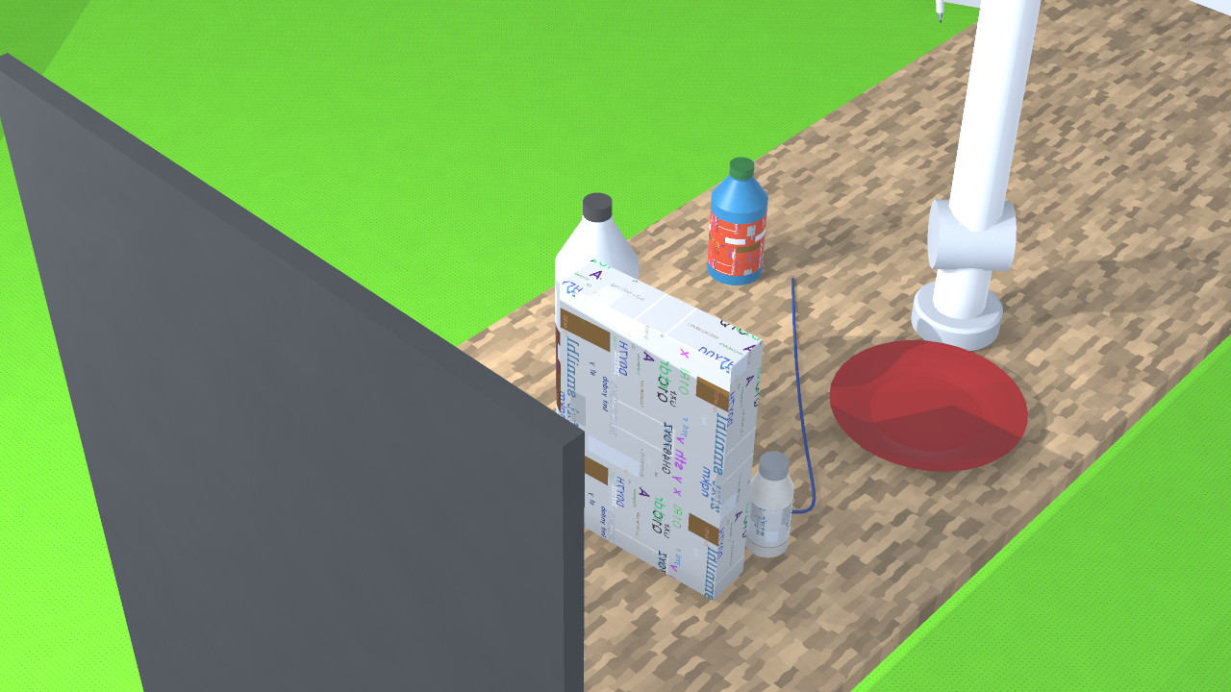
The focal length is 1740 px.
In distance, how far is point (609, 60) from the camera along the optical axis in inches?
170.61

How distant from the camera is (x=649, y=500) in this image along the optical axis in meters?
1.746

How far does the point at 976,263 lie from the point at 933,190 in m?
0.347

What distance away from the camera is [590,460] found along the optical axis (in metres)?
1.775

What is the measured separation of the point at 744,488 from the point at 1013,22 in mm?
571

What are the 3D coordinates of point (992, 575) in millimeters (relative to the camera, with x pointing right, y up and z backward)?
(653, -398, -3020)

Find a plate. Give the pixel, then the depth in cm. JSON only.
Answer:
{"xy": [928, 406], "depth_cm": 199.4}

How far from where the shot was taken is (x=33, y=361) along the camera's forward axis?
341.9cm

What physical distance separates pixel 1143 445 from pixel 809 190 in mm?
1266

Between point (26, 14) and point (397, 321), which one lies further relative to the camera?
point (26, 14)

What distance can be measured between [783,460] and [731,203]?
0.447m

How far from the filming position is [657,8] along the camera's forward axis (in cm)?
453.8

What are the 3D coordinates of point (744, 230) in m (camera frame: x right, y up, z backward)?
(0.157, 0.141, -2.114)

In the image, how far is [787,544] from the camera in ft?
5.973

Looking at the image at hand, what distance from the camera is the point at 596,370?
66.58 inches

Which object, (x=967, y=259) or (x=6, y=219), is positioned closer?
(x=967, y=259)

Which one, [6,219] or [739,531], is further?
[6,219]

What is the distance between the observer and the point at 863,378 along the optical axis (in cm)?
201.9
